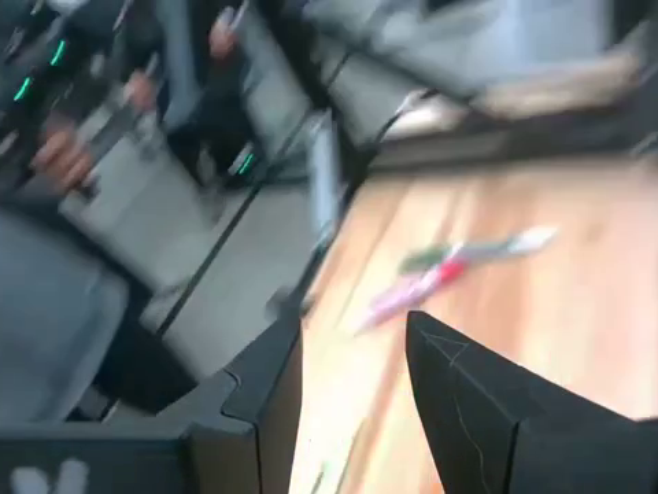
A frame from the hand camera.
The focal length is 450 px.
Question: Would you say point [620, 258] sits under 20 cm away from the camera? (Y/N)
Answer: N.

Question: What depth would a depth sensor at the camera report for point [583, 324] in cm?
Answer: 34.1 cm.

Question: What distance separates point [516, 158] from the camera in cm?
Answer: 47.5 cm.

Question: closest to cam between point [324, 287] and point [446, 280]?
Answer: Point [446, 280].

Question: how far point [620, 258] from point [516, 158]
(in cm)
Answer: 15.7 cm.

